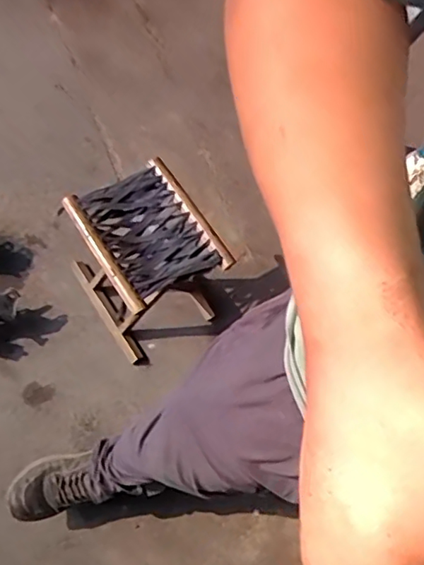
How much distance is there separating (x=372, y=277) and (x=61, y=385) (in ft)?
3.953

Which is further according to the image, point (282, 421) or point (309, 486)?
point (282, 421)

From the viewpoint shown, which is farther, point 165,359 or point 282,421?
point 165,359

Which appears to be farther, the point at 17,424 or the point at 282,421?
the point at 17,424

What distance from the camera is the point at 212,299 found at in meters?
1.416

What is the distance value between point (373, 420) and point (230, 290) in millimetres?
1242

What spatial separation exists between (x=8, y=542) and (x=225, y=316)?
2.273ft

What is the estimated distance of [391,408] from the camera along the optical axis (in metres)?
0.189

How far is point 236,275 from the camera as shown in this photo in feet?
4.764

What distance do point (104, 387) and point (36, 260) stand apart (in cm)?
44.2

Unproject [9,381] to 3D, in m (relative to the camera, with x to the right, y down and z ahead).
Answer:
(-0.480, 0.235, 1.324)

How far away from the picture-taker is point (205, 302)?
139.9 cm

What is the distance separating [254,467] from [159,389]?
29.13 inches

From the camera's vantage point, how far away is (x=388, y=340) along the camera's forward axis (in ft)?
0.651

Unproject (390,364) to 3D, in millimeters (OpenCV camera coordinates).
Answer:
(61, 28, 195)

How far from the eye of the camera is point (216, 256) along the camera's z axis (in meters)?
1.163

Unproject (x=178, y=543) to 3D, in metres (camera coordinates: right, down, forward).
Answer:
(-0.070, 0.548, 1.165)

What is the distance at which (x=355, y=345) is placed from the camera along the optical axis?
0.659ft

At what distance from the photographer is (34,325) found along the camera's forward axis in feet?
4.532

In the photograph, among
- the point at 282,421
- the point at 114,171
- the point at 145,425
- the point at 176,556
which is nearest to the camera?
the point at 282,421

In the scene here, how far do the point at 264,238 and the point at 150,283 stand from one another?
0.475m

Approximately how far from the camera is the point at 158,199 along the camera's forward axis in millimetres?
1254

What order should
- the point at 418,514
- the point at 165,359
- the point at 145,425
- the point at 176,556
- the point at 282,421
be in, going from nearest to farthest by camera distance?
the point at 418,514
the point at 282,421
the point at 145,425
the point at 176,556
the point at 165,359
